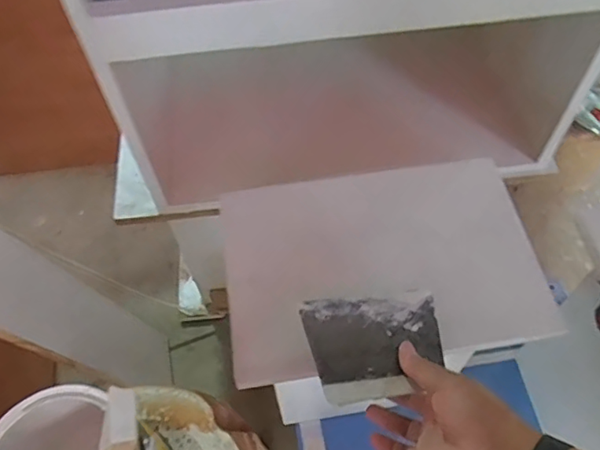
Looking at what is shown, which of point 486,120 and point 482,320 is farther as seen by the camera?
point 486,120

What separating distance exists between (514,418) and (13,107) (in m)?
1.616

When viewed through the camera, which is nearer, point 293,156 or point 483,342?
point 483,342

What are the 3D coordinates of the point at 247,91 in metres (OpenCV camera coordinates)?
(-0.097, -0.246, 0.986)

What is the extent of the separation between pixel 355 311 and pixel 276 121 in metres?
0.594

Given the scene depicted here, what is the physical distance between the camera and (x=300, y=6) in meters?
0.597

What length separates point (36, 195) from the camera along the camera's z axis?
1480 millimetres

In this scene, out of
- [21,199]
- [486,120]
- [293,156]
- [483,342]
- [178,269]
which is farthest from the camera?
[21,199]

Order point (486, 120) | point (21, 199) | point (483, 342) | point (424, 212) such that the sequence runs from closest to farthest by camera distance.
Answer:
point (483, 342) < point (424, 212) < point (486, 120) < point (21, 199)

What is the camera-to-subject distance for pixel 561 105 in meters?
0.867

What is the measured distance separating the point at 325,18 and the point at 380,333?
0.356 metres

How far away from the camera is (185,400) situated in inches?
29.90

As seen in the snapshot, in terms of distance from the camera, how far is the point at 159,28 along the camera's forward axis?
0.601 meters

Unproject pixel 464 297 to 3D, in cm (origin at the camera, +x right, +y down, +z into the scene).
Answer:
(17.2, 7.6, 55.7)

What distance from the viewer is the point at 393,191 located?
2.022ft

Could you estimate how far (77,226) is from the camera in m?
1.419

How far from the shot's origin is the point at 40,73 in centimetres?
154.6

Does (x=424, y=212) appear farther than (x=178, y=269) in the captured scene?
No

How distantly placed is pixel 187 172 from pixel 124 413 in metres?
0.664

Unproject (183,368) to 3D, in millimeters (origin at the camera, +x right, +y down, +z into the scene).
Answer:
(-277, 341, 1270)

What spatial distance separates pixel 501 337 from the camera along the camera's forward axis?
533 millimetres

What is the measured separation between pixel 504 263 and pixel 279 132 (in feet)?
1.902

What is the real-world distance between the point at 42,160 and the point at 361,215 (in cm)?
139.0
